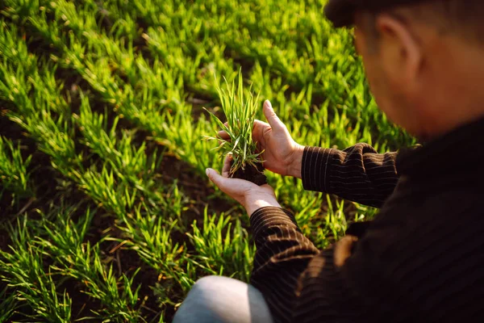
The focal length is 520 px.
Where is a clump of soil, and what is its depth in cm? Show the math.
Location: (252, 174)
Edges: (234, 173), (266, 178)
Apparent size = sqrt((266 - 234)**2 + (178 - 173)**2) = 32 px
Real size ~ 6.1 cm
Distance from the camera = focal length * real size / apparent size = 520 * 6.1 / 32 = 99.1 cm
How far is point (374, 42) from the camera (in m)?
0.641
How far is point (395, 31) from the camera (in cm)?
60.7
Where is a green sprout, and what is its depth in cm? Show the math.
Location: (238, 126)
Edges: (239, 71), (242, 170)
Apparent size = sqrt((242 - 239)**2 + (170 - 71)**2) = 99 px
Real size ~ 17.6 cm
Distance from the camera = focal length * real size / apparent size = 520 * 17.6 / 99 = 92.4 cm
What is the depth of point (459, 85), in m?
0.609
